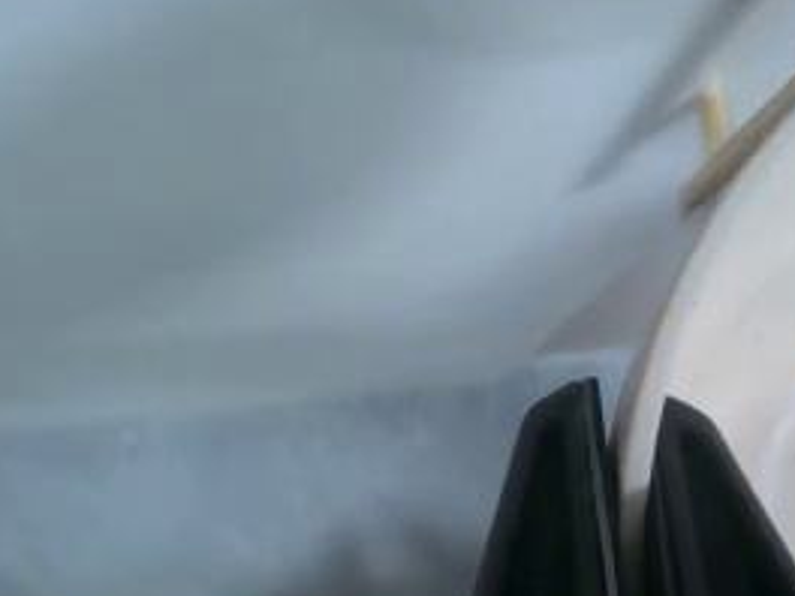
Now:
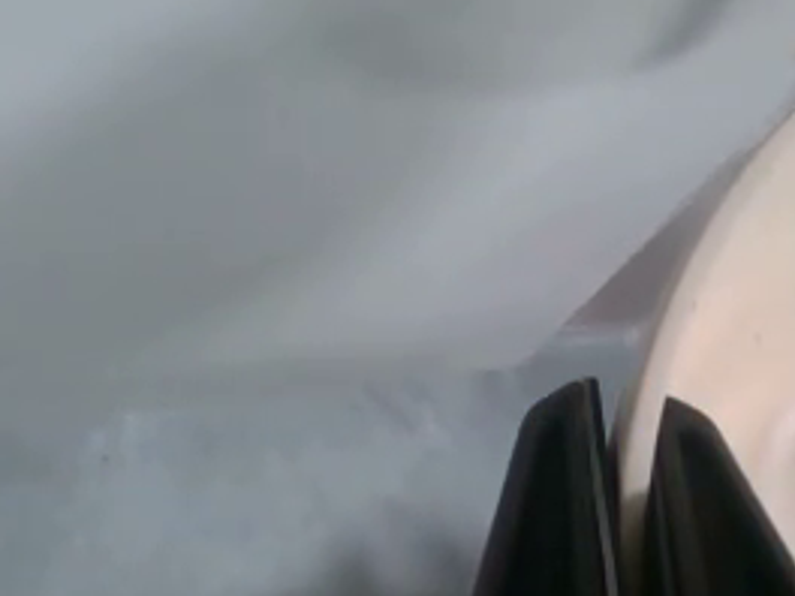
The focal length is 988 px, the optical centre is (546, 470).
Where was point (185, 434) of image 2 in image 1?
[204, 431]
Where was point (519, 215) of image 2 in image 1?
[488, 280]
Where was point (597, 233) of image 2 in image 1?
[553, 291]
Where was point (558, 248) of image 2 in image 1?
[522, 301]
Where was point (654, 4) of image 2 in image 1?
[575, 162]
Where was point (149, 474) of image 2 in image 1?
[172, 465]
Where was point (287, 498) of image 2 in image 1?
[292, 490]
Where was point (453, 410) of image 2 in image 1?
[440, 418]
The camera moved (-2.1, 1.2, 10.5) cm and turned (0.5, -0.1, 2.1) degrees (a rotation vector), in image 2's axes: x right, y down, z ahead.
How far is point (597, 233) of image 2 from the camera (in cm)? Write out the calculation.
In image 1: (553, 291)
Lens distortion: small
Without the rotation = (553, 291) rotated by (-0.5, 0.1, -2.1) degrees = (548, 300)
Shift in y = 300 − 233 = 67 px
Pixels from centre = 300 − 470 = -170 px
Depth = (focal length × move down − pixels from centre × move ahead) ÷ shift = (988 × 1.2 − (-170) × 10.5) ÷ 67 = (1185.6 − (-1785)) ÷ 67 = 2970.6 ÷ 67 = 44.3 cm
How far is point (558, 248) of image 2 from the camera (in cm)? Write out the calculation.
In image 1: (522, 301)
Lens distortion: small
Without the rotation = (522, 301) rotated by (-0.5, 0.1, -2.1) degrees = (518, 311)
Shift in y = 311 − 248 = 63 px
Pixels from centre = 311 − 470 = -159 px
Depth = (focal length × move down − pixels from centre × move ahead) ÷ shift = (988 × 1.2 − (-159) × 10.5) ÷ 63 = (1185.6 − (-1669.5)) ÷ 63 = 2855.1 ÷ 63 = 45.3 cm
